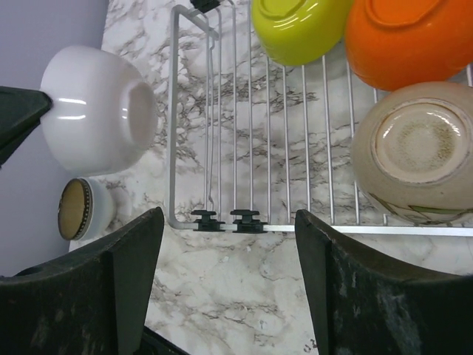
1. Which way should the wrist camera pan, left or right, to bring the beige bowl at pixel 412,157 to the middle of the image?
right
2. Between saying the beige bowl at pixel 412,157 is on the photo's right and saying it is on the photo's left, which is the mistake, the second or the first?
the second
